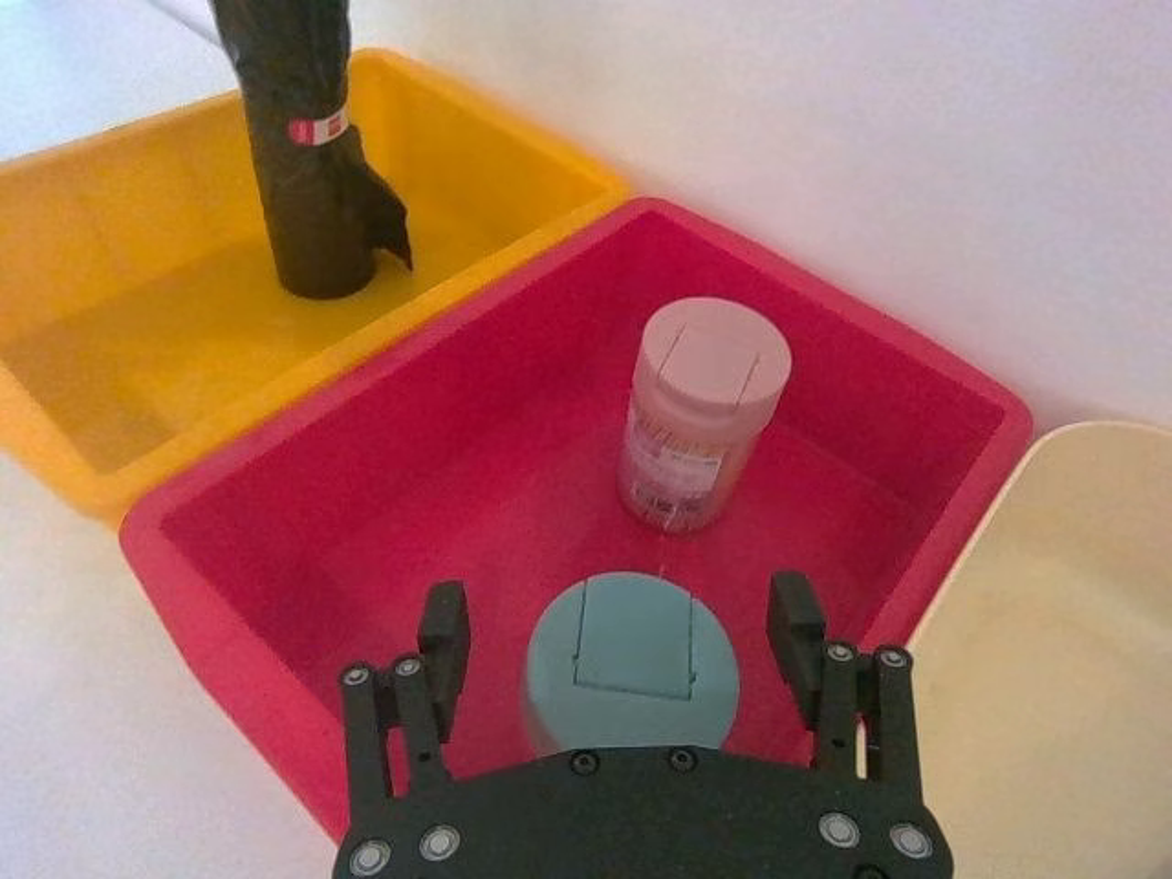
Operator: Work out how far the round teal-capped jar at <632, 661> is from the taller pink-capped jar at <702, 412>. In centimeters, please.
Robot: 9.0 centimeters
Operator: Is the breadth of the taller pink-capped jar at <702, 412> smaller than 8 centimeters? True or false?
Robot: true
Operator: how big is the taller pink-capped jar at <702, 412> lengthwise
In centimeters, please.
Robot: 8.8 centimeters
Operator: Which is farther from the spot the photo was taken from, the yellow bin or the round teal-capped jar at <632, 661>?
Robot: the yellow bin
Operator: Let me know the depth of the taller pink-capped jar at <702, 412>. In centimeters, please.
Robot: 22.7 centimeters
